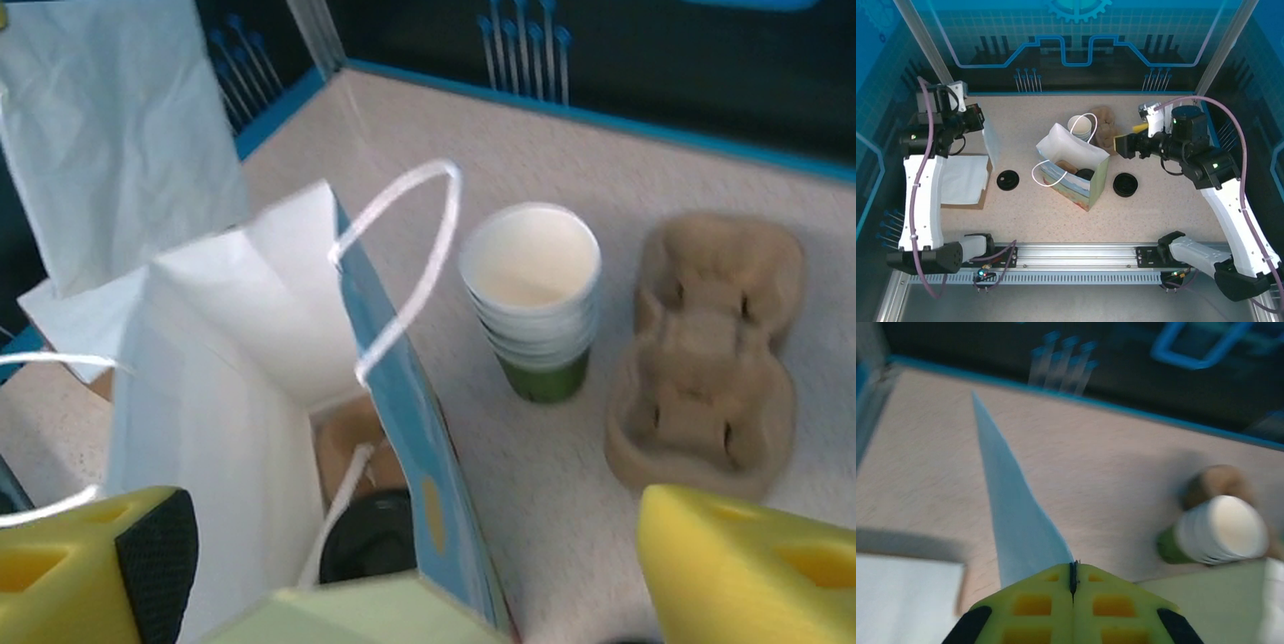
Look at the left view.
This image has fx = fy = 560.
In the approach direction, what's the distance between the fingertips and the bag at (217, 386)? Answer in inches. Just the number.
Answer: 8.8
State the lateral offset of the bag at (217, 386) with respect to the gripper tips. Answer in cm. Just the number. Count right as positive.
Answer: -11.9
